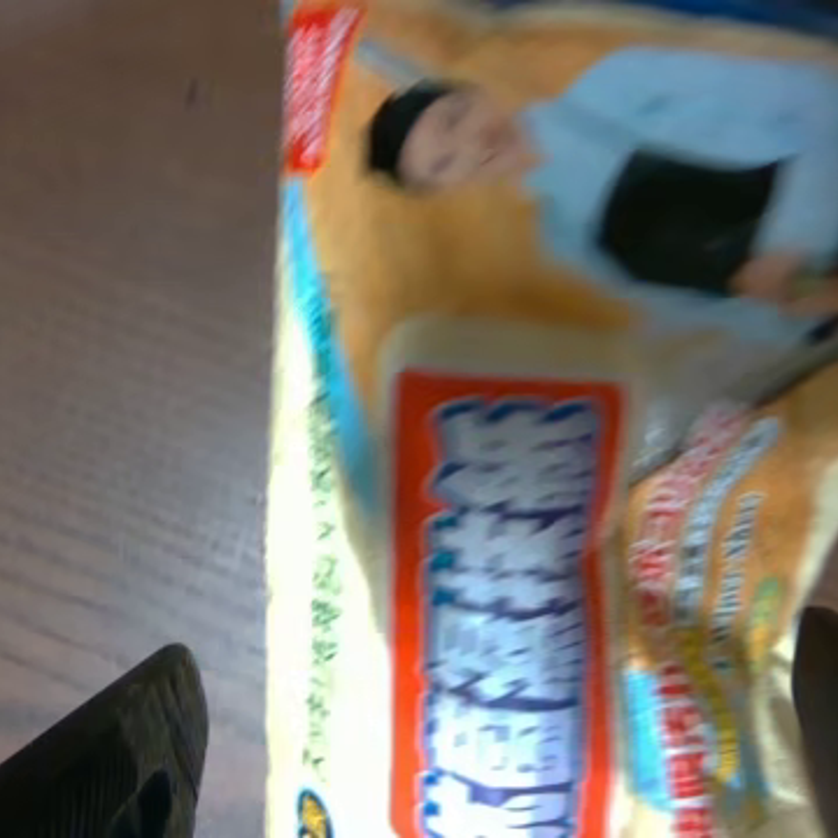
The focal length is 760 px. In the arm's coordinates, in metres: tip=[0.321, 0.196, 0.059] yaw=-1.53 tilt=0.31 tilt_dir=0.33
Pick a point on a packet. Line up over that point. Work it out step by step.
Packet: at (669, 229)
Going straight down, the gripper lands at: (484, 631)
Error right in the picture: about 0.025 m
Error up in the picture: about 0.059 m
Picture right, in the arm's axes = (cos(yaw), sin(yaw)) = (cos(-1.53), sin(-1.53)) = (0.041, -0.999)
Picture up, in the arm's axes = (-sin(yaw), cos(yaw)) = (0.999, 0.041)
Move = error right * picture right + error up * picture up = 0.025 * (0.041, -0.999) + 0.059 * (0.999, 0.041) = (0.060, -0.023) m
Goal = tip + move = (0.321, 0.196) + (0.060, -0.023) = (0.381, 0.173) m
Distance to move = sqrt(0.060^2 + (-0.023)^2) = 0.064 m
Lined up before moving (within 0.02 m)? 0.064 >= 0.02, so no
